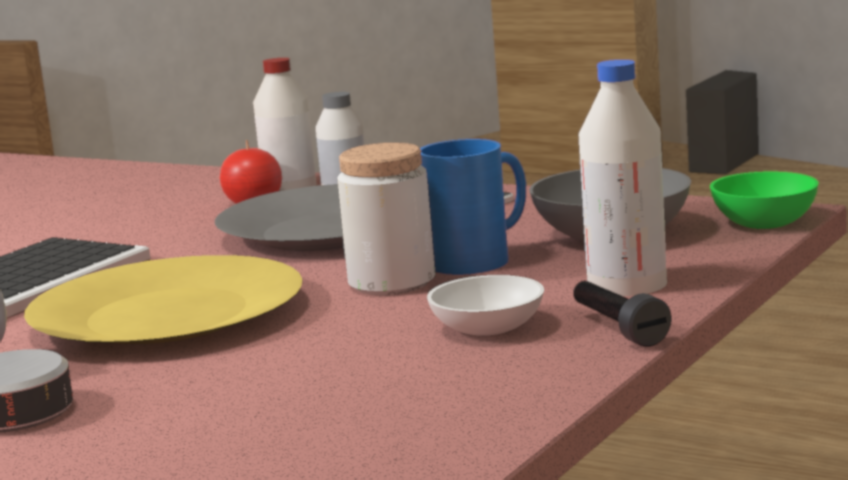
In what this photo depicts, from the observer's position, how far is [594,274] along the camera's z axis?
4.286 ft

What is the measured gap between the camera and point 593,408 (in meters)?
1.066

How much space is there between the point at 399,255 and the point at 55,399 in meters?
0.338

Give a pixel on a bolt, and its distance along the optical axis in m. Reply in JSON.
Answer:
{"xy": [631, 314], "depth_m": 1.158}

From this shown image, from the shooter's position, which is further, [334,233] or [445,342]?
[334,233]

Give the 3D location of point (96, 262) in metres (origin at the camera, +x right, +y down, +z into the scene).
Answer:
(-0.307, 0.021, 1.477)

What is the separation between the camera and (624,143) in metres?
1.260

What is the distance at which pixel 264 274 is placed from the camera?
1.394 meters

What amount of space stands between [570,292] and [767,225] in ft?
0.774

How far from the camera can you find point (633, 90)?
1275 millimetres

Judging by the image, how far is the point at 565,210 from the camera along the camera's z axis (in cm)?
141.5

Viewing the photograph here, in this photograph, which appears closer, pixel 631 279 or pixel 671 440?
pixel 631 279

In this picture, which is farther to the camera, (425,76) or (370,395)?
(425,76)

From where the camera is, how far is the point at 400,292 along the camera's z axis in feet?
4.429

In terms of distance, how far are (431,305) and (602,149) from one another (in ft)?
0.622

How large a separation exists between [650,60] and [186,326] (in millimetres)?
3118

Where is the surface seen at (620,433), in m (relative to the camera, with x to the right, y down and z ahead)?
(0.325, 0.320, 2.602)

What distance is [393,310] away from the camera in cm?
130.9
